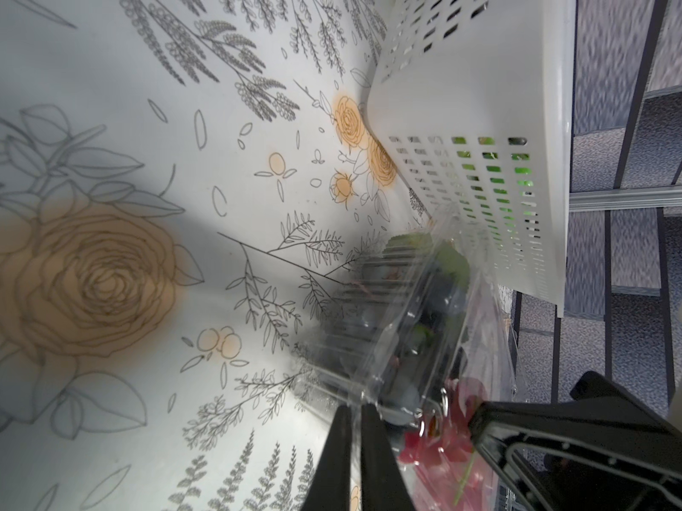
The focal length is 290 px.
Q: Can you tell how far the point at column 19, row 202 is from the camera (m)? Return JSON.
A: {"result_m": 0.075}
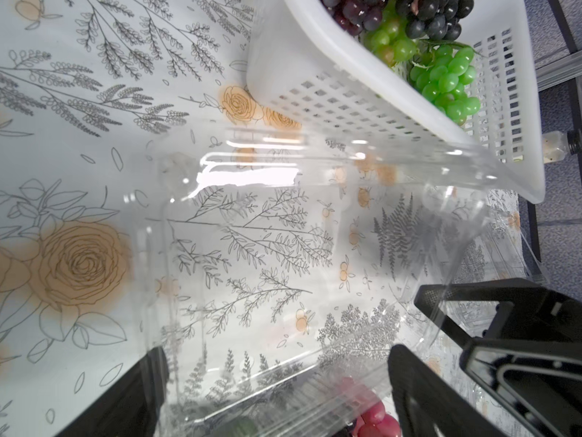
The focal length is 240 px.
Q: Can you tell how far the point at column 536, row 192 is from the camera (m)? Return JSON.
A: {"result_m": 0.260}
